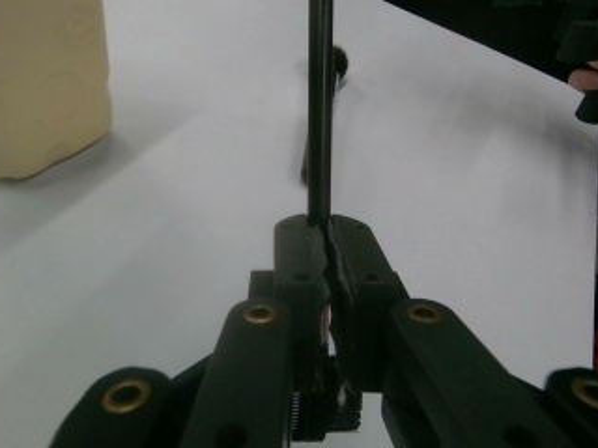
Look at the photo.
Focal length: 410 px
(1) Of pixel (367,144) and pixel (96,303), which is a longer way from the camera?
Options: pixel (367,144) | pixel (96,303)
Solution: pixel (367,144)
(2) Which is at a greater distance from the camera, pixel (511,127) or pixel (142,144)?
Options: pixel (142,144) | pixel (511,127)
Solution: pixel (511,127)
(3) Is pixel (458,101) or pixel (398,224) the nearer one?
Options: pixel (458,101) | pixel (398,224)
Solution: pixel (398,224)
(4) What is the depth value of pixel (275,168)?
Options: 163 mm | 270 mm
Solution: 270 mm
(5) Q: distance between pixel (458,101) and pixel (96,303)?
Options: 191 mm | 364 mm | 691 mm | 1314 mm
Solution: 364 mm
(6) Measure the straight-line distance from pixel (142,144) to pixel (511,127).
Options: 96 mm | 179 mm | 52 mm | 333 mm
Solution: 333 mm
